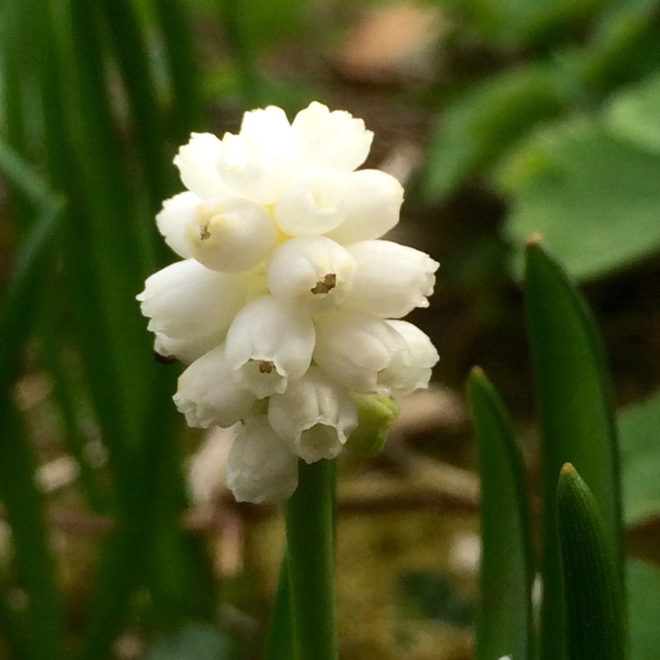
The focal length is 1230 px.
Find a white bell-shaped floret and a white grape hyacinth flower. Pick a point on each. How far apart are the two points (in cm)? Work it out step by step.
White bell-shaped floret: pixel (190, 307), depth: about 6.9 cm
White grape hyacinth flower: pixel (286, 290), depth: about 6.7 cm
Difference in the image plane: about 0.5 cm
Depth difference = 6.9 - 6.7 = 0.2 cm
Distance = sqrt(difference in the image plane^2 + depth difference^2) = sqrt(0.5^2 + 0.2^2) = 0.5 cm
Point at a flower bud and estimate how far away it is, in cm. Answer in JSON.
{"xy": [261, 464], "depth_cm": 6.8}
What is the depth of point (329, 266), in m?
0.066
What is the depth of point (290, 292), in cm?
6.6
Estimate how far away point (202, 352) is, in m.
0.071
